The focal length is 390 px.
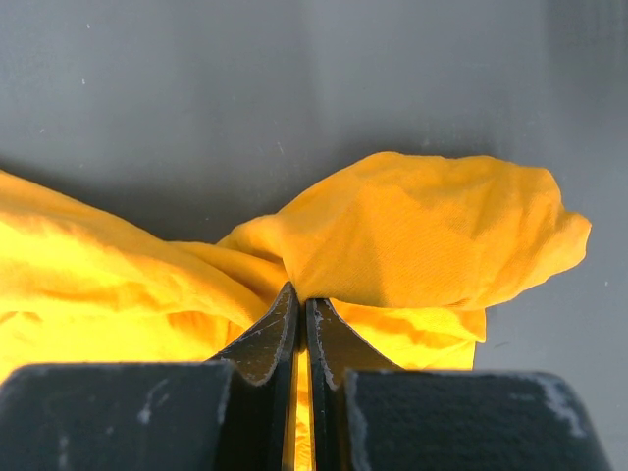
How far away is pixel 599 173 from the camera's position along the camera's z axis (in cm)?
18.4

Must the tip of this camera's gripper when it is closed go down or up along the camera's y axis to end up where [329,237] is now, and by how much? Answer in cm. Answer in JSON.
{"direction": "up", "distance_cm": 2.0}

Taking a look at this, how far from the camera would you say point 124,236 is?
0.193 metres

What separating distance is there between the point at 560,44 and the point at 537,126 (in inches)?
1.41

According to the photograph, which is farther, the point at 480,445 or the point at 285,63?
the point at 285,63

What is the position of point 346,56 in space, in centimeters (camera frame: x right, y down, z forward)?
(1.6, -8.8, 18.4)

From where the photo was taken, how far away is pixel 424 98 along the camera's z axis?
18.5 cm

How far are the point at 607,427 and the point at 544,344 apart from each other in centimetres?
6.6

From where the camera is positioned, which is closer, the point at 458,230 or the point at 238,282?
the point at 458,230

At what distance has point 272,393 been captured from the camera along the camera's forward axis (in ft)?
0.138

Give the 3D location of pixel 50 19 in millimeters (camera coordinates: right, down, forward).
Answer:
(-136, -113, 196)

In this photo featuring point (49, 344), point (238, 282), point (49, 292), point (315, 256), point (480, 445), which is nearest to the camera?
point (480, 445)

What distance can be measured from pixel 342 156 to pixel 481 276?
9.0 cm

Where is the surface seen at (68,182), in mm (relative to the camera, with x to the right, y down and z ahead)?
(-141, -33, 218)

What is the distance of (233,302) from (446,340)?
115 millimetres

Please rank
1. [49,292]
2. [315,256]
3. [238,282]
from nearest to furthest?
[315,256] < [238,282] < [49,292]

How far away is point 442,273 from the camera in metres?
0.146

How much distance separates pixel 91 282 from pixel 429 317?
0.177 meters

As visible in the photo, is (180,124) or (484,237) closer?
(484,237)

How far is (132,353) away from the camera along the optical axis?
8.77 inches

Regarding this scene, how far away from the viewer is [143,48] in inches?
7.66

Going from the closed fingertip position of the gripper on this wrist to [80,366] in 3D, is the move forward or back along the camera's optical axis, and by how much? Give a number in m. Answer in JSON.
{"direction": "back", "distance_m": 0.115}

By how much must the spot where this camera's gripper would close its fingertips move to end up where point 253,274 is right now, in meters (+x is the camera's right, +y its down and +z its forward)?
(-0.025, -0.003, 0.034)

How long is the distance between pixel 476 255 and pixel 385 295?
38 millimetres

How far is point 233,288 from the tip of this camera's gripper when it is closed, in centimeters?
4.8

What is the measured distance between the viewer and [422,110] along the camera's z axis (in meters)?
0.186

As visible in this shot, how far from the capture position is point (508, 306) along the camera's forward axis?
20.7cm
